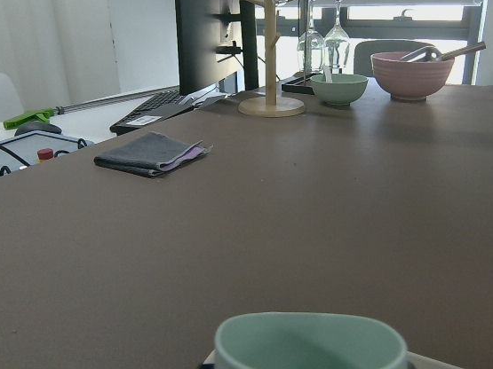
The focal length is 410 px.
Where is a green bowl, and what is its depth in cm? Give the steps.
Position in the image: (345, 90)
Endpoints: (313, 89), (365, 89)
Size in pixels = 365 - 313 = 52 px
Actual size: about 11.8 cm
Depth = focal length * actual size / size in pixels = 410 * 11.8 / 52 = 93.0 cm
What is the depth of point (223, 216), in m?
0.459
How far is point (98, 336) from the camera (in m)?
0.295
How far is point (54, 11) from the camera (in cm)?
221.8
